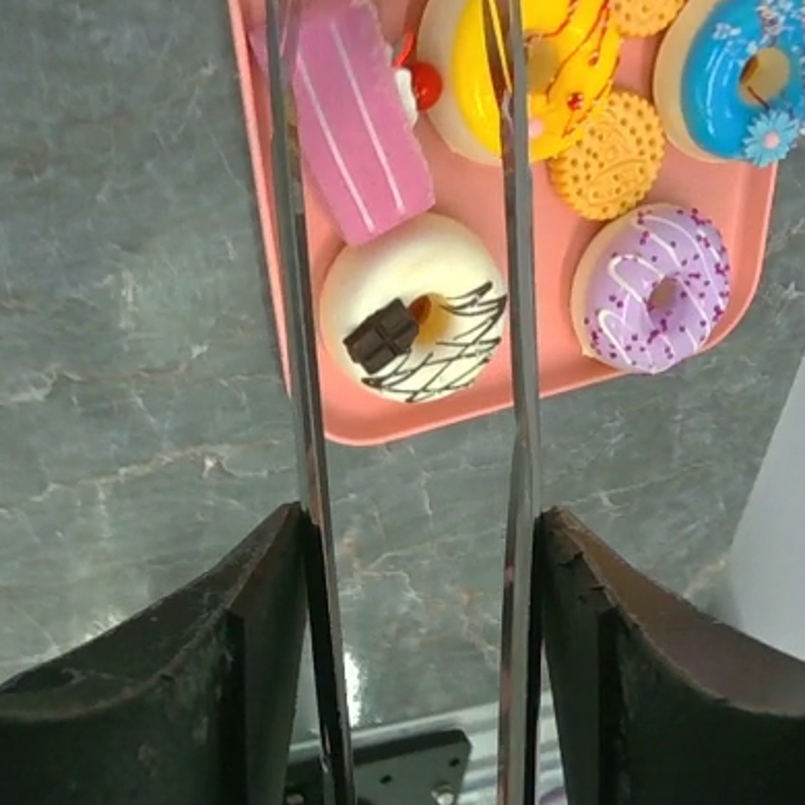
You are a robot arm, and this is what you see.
To touch the pink cake at (356, 135) and then the blue donut at (756, 62), should the gripper travel to the right or left?
a. right
b. left
Answer: a
To approach the purple donut at (657, 290) from the side away from the white chocolate donut at (417, 331), do I come in from the right or left, in the camera view?
a. right
b. left
Answer: a
If the blue donut at (756, 62) were pushed toward the right edge of the photo, would it get horizontally farther from the pink cake at (356, 135)?
a. no
b. yes
Answer: b
If a tape measure were stretched from the white chocolate donut at (417, 331) to the purple donut at (657, 290), which way would it unroll in the image, right or left?
a. right
b. left
Answer: a
